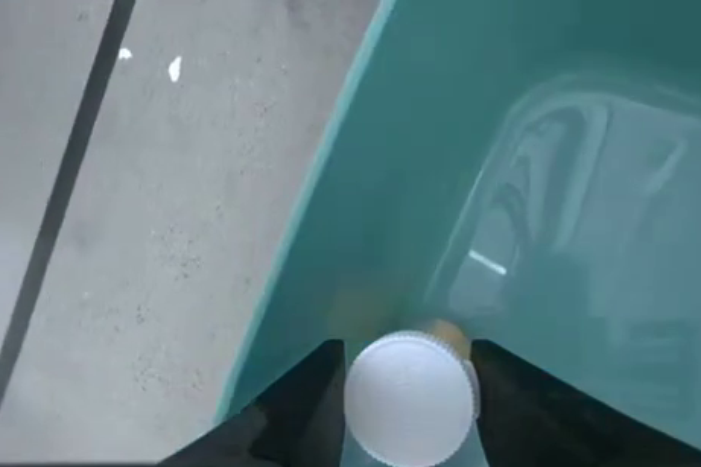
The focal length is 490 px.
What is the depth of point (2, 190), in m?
1.365
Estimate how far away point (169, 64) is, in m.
1.164
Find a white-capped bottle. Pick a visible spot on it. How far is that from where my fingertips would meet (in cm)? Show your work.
Where the fingertips would meet: pixel (411, 365), depth ≈ 11.0 cm
White-capped bottle: pixel (408, 399), depth ≈ 9.6 cm
Ahead = object depth - fingertip depth = 9.6 - 11.0 = -1.4 cm
Right of the fingertips ≈ -0.2 cm
Down from the fingertips ≈ 0.4 cm
Straight-line distance = sqrt(ahead^2 + right^2 + down^2) = sqrt((-1.4)^2 + (-0.2)^2 + 0.4^2) = 1.5 cm
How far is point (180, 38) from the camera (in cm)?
115.3
